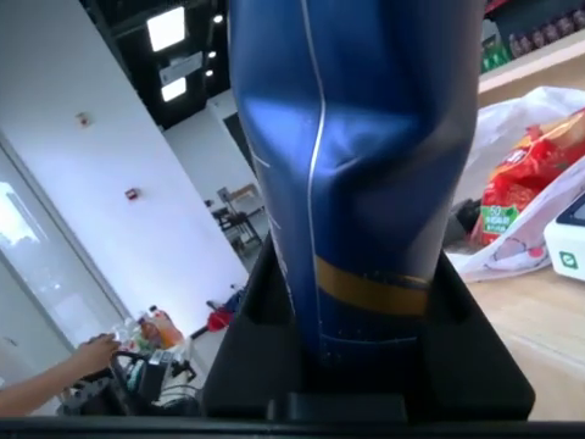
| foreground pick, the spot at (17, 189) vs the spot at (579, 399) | spot at (579, 399) |
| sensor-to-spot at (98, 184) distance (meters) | 3.52 |
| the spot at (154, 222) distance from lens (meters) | 3.63 |
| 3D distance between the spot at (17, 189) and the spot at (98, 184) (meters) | 0.57 |
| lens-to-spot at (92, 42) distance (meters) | 3.48 |
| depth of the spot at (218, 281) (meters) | 3.78 |
